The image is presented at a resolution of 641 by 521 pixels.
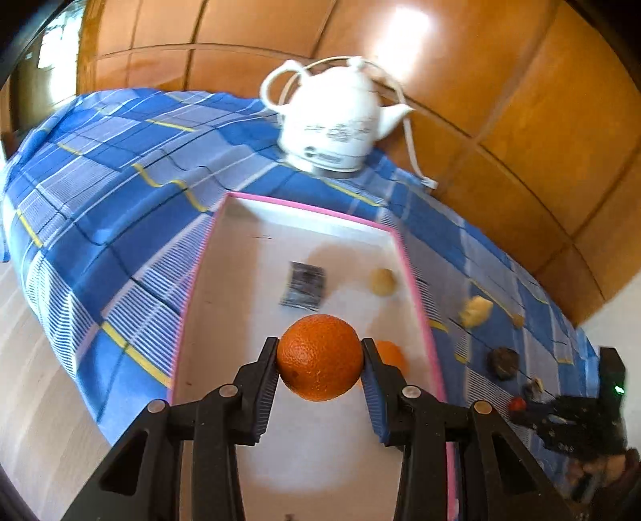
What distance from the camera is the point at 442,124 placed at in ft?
1.269

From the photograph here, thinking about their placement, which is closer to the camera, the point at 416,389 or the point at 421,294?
the point at 416,389

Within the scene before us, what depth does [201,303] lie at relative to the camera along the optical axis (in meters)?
0.171

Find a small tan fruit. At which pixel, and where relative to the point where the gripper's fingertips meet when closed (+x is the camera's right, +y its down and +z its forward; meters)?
(383, 281), offset (0.061, -0.033, 0.095)

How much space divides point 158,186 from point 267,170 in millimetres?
151

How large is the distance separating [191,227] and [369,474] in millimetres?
267

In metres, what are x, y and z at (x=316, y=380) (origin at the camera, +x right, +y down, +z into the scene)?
(-0.001, 0.040, 0.092)

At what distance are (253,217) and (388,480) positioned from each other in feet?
0.877

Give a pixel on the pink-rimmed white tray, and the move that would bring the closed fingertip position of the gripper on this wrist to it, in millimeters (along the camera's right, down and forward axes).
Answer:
(305, 211), offset (-13, -104, 112)

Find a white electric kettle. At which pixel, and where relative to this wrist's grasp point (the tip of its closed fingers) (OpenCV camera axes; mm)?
(337,120), offset (25, -252, 155)

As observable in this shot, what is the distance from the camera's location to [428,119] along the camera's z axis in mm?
391

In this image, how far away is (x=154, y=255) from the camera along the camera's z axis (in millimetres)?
185

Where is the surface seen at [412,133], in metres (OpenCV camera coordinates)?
(0.198, -0.308, 0.424)

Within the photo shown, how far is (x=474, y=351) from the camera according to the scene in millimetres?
249

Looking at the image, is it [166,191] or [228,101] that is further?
[228,101]

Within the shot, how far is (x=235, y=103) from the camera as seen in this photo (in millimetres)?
468

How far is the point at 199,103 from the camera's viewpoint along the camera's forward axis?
17.11 inches

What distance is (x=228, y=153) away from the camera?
30.2cm

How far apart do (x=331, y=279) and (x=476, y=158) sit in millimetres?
450

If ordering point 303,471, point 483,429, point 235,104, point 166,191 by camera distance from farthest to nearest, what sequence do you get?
point 235,104, point 166,191, point 303,471, point 483,429
